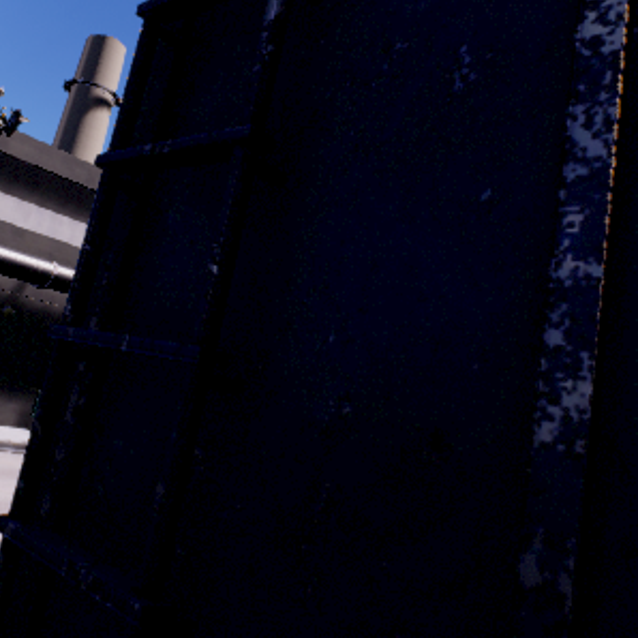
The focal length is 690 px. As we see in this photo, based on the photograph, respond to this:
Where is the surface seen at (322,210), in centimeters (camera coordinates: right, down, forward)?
(0, -26, 158)

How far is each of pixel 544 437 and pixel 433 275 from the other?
38cm

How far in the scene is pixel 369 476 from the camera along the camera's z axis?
1.36 meters

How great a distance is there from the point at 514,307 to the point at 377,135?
1.71ft

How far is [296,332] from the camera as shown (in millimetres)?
1552

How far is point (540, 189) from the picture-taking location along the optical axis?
1266mm

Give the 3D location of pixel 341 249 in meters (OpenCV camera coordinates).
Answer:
(0.04, -0.16, 1.52)

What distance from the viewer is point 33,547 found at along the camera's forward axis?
1.65m

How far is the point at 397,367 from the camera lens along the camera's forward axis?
1.37 m

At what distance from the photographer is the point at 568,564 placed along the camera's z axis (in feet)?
3.53

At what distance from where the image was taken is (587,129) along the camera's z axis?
3.88ft

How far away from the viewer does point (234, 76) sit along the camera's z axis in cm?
191

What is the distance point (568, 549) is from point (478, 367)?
32 cm

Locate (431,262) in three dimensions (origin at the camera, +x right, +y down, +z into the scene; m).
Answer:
(0.21, -0.12, 1.38)

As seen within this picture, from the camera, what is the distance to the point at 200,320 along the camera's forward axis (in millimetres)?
1487
